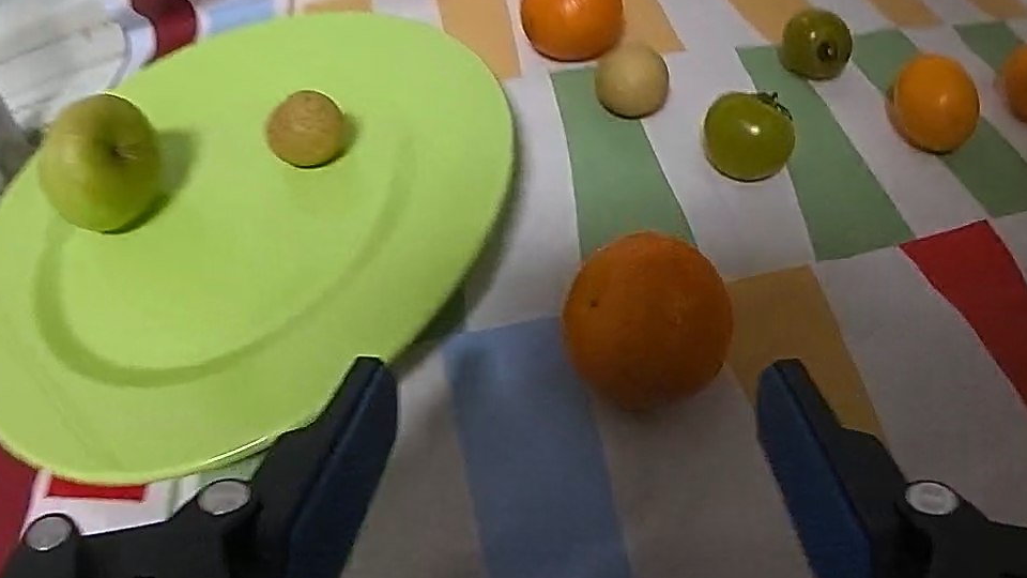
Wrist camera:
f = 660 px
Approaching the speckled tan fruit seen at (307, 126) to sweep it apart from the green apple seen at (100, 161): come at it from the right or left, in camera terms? Left.
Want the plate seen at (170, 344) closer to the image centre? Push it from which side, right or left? Left.
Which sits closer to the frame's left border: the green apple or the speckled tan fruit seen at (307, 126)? The green apple.
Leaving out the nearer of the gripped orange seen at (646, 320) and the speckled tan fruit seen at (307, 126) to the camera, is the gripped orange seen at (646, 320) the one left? No.
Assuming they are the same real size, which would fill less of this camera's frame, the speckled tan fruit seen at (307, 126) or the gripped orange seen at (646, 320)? The speckled tan fruit.
